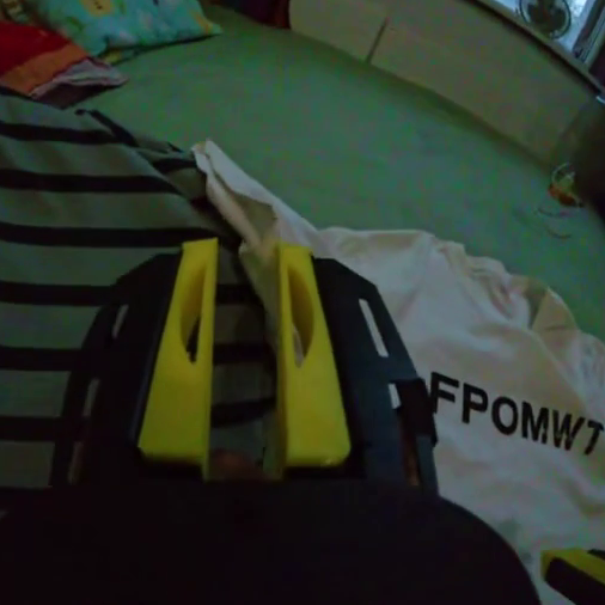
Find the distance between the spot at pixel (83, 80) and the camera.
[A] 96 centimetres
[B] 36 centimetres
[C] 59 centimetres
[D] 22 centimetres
C
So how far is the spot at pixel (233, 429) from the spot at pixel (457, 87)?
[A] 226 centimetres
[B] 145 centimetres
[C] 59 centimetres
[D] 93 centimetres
A
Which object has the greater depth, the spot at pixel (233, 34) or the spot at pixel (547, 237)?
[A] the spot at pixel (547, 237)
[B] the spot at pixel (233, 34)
B
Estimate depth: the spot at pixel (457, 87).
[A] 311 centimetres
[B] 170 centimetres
B
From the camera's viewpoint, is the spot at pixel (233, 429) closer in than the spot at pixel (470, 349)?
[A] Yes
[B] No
A
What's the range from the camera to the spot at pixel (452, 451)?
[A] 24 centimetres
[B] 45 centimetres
B
